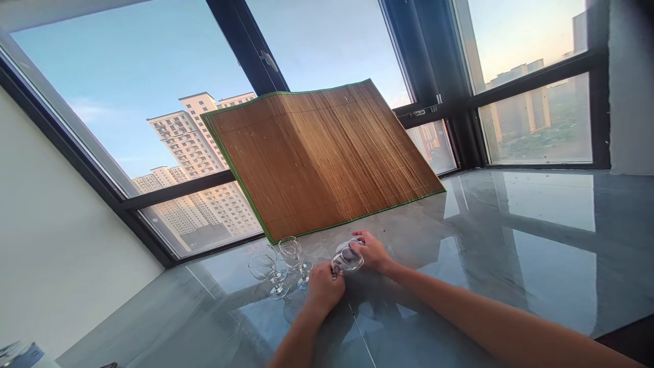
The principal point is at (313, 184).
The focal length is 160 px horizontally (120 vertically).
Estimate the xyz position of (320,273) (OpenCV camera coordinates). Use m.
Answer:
(0.015, 0.263, 0.354)

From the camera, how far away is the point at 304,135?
694 mm

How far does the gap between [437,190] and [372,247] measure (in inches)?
23.30

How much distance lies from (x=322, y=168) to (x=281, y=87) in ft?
1.68

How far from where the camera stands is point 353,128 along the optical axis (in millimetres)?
743

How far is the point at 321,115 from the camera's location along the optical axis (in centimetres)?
73.7

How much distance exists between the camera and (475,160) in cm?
89.7

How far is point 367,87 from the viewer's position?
0.79 metres

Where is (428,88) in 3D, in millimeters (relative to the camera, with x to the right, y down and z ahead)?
(571, -640, 792)

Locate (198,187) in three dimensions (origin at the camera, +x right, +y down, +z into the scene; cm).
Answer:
(-55.8, 1.9, 76.8)

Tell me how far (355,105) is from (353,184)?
19.94 inches

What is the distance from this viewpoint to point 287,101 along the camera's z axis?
69.8 cm

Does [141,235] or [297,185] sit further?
[141,235]

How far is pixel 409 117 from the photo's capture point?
2.610ft

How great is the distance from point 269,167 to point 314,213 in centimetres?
33.3

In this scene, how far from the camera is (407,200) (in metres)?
0.72

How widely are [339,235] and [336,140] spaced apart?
21.22 inches

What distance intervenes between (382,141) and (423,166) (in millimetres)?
251

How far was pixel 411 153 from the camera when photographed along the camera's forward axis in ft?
2.48
